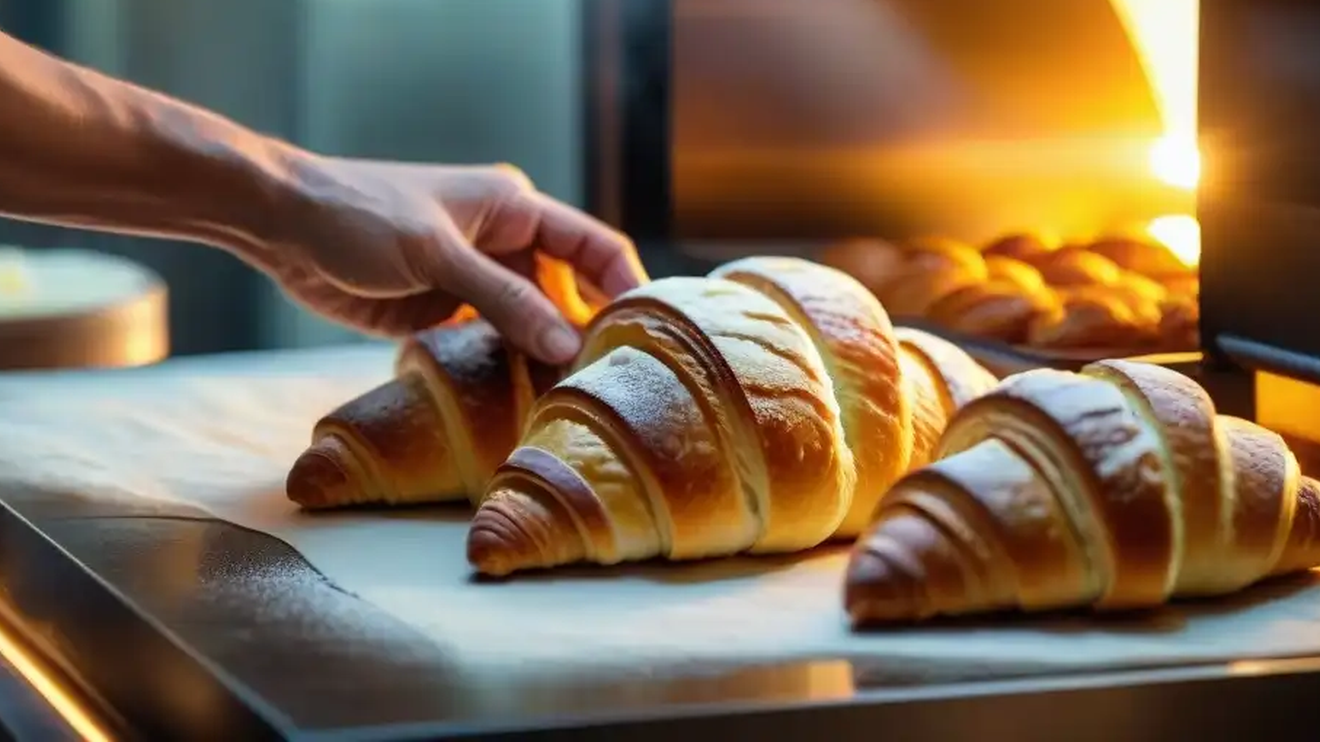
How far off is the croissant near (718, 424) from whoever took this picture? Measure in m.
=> I'd say 1.023 m.
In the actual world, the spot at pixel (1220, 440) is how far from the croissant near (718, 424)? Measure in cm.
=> Estimated: 15.2 cm.
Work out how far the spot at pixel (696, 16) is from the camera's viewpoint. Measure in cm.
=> Depth: 149.7 cm.
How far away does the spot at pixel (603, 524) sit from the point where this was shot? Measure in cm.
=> It's roughly 101.3 cm from the lens.
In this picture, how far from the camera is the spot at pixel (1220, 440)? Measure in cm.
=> That's 98.1 cm.
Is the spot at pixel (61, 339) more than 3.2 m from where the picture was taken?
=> nope
